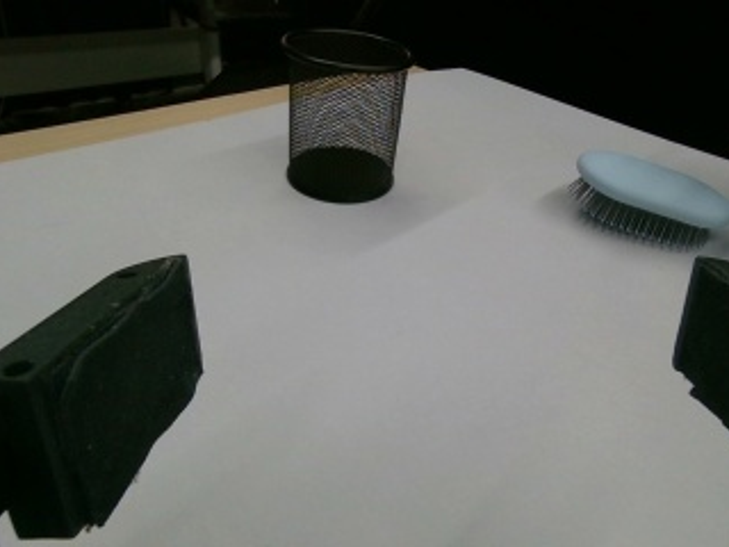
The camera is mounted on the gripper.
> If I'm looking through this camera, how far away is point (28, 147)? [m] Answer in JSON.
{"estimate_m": 0.431}
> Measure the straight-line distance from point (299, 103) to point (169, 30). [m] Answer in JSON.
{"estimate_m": 1.578}
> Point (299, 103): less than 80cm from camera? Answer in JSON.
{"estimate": true}
